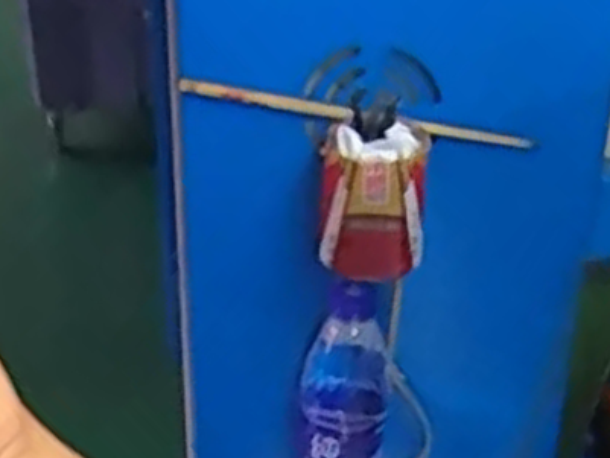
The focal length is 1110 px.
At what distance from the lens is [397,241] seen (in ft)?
2.267

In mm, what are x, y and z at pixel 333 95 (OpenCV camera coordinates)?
(20, -89, 756)

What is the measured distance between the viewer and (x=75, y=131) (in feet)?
9.534

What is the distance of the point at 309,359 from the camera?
0.797m

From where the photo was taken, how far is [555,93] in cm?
78.6

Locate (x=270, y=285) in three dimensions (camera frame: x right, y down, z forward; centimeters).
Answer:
(-2.6, 4.3, 83.6)

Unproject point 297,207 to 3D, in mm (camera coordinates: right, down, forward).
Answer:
(-5, -15, 793)

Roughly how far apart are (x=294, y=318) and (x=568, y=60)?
0.271 meters

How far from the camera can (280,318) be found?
33.04 inches

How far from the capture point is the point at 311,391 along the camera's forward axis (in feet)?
2.603

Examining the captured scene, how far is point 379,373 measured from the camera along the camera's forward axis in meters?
0.803

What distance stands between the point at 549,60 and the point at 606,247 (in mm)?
138

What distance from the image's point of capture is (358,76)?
2.435 feet

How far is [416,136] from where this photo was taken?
0.708m
